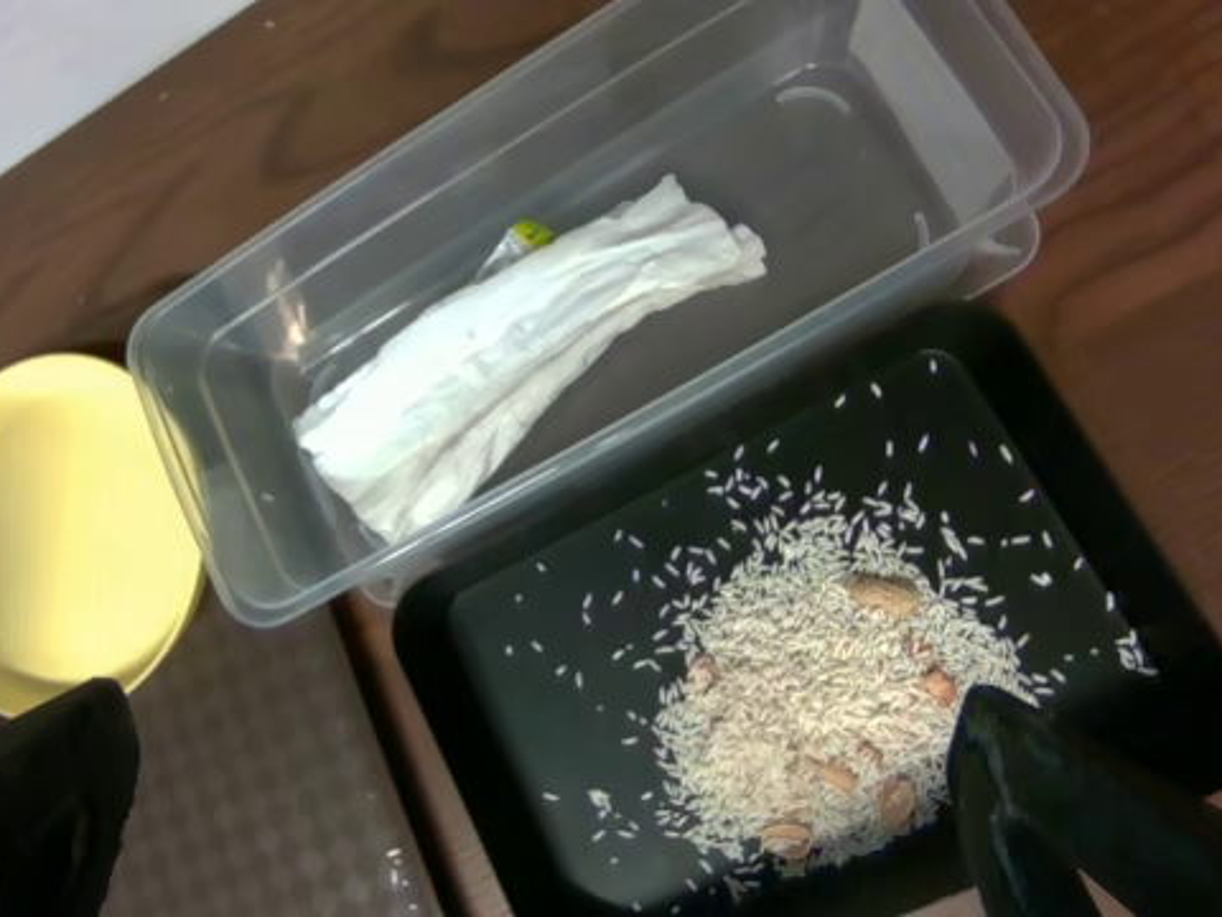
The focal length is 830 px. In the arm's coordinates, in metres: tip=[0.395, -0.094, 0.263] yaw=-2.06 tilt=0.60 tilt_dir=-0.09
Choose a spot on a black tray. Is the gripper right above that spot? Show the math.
Black tray: at (1101, 587)
Going straight down, the gripper lands at: (696, 613)
Error right in the image ≈ 0.153 m
Error up in the image ≈ 0.013 m
Image right, in the arm's axes = (cos(yaw), sin(yaw)) = (cos(-2.06), sin(-2.06)) = (-0.470, -0.883)
Image up, in the arm's axes = (-sin(yaw), cos(yaw)) = (0.883, -0.470)
Move = error right · image right + error up · image up = 0.153 · (-0.470, -0.883) + 0.013 · (0.883, -0.470) = (-0.060, -0.141) m
Goal = tip + move = (0.395, -0.094) + (-0.060, -0.141) = (0.335, -0.235) m
Distance to move = √((-0.060)² + (-0.141)²) = 0.153 m
Lined up (within 0.02 m)? 0.153 ≥ 0.02, so no
